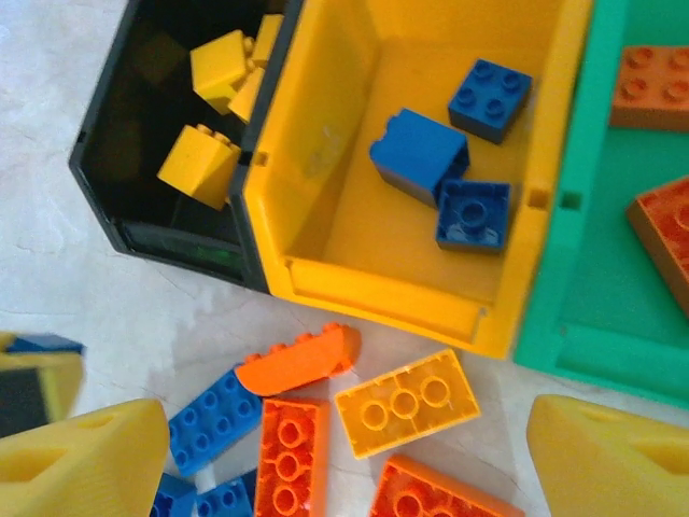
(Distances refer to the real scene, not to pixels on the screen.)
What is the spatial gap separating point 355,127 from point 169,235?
12.5cm

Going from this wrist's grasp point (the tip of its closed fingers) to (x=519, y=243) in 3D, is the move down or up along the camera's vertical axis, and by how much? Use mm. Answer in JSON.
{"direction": "up", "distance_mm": 40}

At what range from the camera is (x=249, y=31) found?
0.940 feet

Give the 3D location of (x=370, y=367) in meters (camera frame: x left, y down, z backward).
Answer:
(-0.017, 0.059, -0.231)

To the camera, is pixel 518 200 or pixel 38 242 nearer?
pixel 518 200

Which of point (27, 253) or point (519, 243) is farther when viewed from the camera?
point (27, 253)

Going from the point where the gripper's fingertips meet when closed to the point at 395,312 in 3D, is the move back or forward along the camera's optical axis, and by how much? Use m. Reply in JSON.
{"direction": "forward", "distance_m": 0.101}

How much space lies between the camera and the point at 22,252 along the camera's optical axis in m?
0.35

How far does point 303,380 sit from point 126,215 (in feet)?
0.51

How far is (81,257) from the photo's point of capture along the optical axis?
32.4 cm

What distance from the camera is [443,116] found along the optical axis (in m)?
0.24

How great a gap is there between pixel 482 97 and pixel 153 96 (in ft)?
0.65

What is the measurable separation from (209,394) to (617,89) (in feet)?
0.85

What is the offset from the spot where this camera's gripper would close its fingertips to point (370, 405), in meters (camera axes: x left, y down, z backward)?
(-0.014, 0.036, -0.113)

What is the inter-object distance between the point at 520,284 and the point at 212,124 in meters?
0.24

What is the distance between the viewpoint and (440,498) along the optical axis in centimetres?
19.0

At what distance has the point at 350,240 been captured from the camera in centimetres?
24.6

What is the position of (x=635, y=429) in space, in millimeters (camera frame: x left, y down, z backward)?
(-51, 29, -72)

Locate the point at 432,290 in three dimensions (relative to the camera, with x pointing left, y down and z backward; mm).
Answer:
(-40, 13, -181)

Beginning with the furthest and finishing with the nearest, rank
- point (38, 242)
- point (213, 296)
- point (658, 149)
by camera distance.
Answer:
point (38, 242), point (213, 296), point (658, 149)

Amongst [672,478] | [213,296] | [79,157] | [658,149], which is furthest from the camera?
[213,296]

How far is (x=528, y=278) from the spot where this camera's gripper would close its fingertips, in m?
0.09

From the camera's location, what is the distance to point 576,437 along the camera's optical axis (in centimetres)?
7.5

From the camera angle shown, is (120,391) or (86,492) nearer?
(86,492)

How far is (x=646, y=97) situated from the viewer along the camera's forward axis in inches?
7.48

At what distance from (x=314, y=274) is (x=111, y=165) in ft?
0.47

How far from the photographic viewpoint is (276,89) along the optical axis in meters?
0.19
